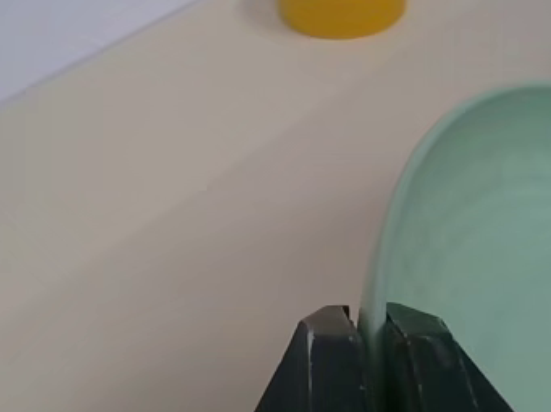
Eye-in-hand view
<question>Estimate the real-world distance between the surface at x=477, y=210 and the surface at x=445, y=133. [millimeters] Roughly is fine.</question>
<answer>Approx. 20 mm</answer>
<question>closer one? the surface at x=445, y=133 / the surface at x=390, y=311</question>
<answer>The surface at x=390, y=311</answer>
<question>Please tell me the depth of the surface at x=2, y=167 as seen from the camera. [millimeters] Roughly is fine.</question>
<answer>Approx. 410 mm</answer>
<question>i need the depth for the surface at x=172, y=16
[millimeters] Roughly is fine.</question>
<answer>Approx. 527 mm</answer>
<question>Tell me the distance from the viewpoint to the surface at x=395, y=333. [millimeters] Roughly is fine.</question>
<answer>Approx. 82 mm</answer>
